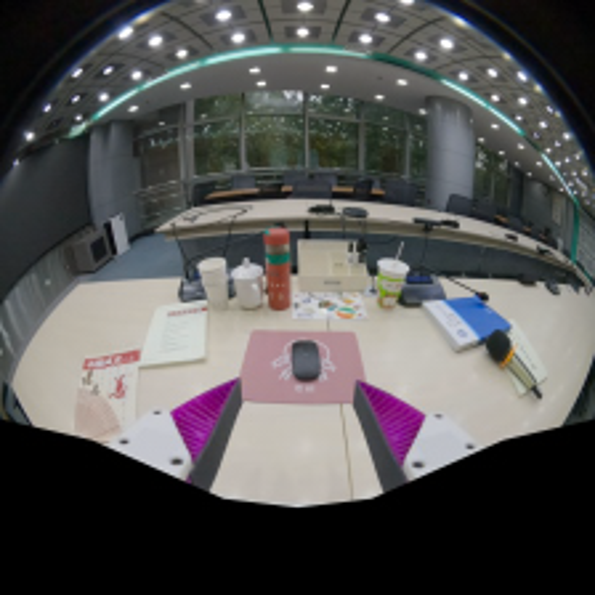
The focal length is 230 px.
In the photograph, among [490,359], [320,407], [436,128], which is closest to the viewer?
[320,407]

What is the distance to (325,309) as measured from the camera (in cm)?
66.2

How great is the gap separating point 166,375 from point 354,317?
1.654 feet

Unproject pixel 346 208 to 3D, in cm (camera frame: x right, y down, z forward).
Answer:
(39.6, -71.8, 177.1)

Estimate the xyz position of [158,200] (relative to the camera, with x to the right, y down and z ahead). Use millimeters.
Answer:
(-3200, -2201, 4272)

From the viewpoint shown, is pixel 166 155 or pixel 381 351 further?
pixel 166 155

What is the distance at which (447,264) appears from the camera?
9.081 ft

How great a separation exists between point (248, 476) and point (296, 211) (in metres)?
1.848

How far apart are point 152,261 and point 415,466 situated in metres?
3.577

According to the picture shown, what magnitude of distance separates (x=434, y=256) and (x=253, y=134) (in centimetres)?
428.2

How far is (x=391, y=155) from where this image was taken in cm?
456.9

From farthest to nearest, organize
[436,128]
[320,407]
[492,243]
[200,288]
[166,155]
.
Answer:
[166,155], [436,128], [492,243], [200,288], [320,407]

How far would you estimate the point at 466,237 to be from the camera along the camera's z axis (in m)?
1.684

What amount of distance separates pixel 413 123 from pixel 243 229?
552.2 cm

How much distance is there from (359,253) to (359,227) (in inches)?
41.37

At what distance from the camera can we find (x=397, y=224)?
65.79 inches

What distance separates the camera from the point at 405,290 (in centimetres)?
67.8

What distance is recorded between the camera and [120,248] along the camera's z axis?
129.37 inches

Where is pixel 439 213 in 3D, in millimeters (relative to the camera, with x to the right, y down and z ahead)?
(1653, -967, 2217)

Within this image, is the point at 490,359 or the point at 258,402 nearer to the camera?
the point at 258,402

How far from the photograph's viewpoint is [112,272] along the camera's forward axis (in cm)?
265.6

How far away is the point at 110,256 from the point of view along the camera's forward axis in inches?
122.36

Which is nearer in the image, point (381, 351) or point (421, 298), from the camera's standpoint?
point (381, 351)
